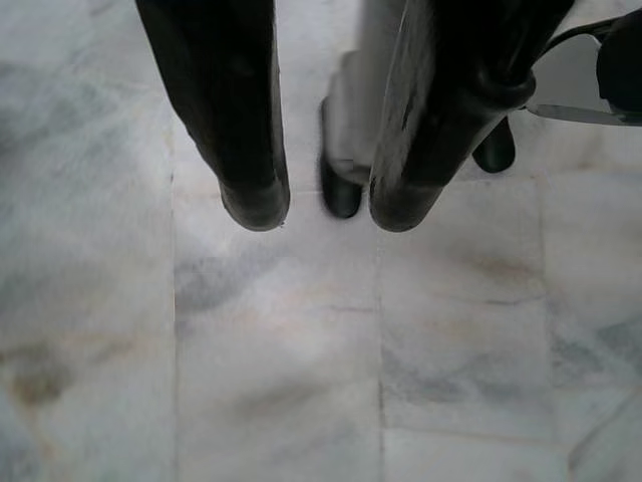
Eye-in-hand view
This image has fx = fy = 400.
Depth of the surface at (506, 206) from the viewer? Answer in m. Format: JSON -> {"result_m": 0.658}
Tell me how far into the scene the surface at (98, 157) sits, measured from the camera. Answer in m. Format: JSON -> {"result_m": 0.634}
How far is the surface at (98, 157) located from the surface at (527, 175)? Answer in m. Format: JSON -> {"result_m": 0.686}
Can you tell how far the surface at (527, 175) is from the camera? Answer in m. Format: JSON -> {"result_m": 0.660}
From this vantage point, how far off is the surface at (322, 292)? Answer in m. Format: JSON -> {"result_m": 0.642}
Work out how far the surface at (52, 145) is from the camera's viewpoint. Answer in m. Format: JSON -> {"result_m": 0.631}
